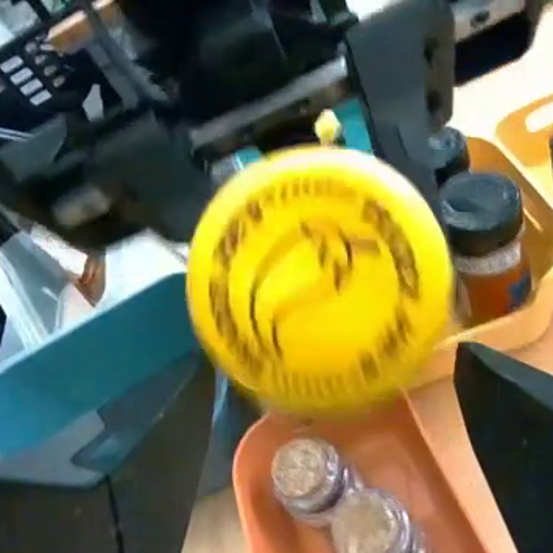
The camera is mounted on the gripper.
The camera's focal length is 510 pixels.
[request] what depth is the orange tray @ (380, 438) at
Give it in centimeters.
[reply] The orange tray @ (380, 438) appears at a camera distance of 31.3 cm.
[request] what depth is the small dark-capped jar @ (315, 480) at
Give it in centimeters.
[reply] The small dark-capped jar @ (315, 480) appears at a camera distance of 26.6 cm.
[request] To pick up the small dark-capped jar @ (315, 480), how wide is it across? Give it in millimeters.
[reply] The small dark-capped jar @ (315, 480) measures 42 mm across.
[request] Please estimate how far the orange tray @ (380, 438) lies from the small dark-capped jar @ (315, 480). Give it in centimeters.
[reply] The small dark-capped jar @ (315, 480) lies at a distance from the orange tray @ (380, 438) of about 6.3 cm.
